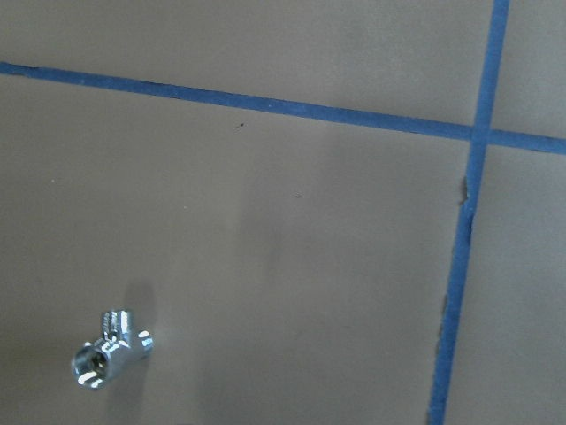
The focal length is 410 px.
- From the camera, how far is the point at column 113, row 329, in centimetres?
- 25.3 centimetres
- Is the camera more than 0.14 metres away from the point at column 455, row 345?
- Yes
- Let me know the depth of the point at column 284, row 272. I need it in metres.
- 0.277 metres
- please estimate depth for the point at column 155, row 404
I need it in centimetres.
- 28.1 centimetres
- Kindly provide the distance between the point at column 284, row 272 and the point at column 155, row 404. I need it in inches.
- 5.0 inches
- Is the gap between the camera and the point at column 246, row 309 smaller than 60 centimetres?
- Yes
